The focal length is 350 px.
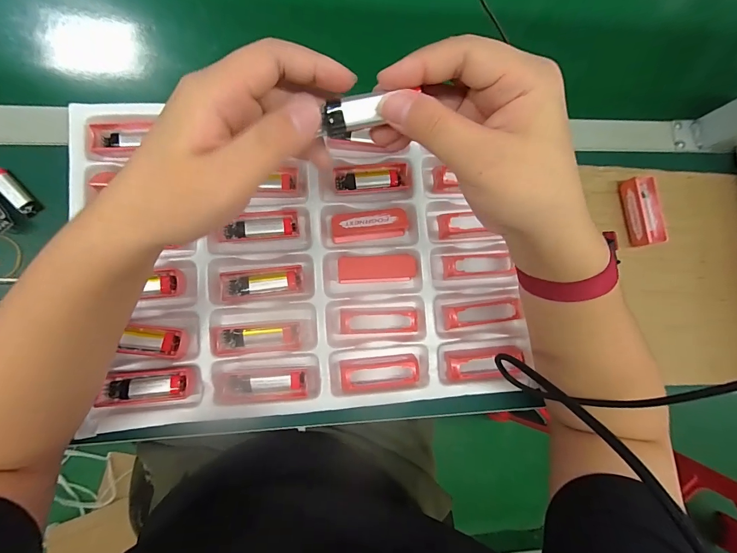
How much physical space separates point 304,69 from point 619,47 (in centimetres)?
167.1

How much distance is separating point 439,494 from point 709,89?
54.42 inches

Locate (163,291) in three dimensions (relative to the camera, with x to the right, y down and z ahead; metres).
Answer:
(-0.198, 0.015, 0.342)

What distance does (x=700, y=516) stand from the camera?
1367 mm

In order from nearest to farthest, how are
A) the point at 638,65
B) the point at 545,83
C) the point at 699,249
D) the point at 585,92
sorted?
the point at 545,83 → the point at 699,249 → the point at 638,65 → the point at 585,92

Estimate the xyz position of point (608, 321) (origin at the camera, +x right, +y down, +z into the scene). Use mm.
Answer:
(182, 34, 268)

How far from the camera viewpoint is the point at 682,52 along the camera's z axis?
111.7 cm

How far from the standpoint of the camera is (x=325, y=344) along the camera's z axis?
350 mm

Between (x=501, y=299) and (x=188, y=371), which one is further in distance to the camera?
(x=501, y=299)

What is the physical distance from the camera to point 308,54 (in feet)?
0.604

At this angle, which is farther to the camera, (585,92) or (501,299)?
(585,92)

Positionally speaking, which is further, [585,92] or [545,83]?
[585,92]

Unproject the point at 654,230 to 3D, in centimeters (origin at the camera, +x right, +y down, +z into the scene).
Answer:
(32.7, -5.2, 40.4)

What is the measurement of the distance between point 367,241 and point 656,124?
432mm

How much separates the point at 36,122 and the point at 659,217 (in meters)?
0.788

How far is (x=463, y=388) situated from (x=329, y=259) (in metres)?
0.188

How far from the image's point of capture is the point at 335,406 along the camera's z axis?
34.8 centimetres

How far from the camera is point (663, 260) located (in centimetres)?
44.0

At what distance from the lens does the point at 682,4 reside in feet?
3.539

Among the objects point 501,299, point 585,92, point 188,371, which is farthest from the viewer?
point 585,92

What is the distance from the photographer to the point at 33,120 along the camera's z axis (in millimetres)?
464

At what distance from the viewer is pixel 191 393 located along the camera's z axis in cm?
33.1

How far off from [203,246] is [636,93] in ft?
5.414
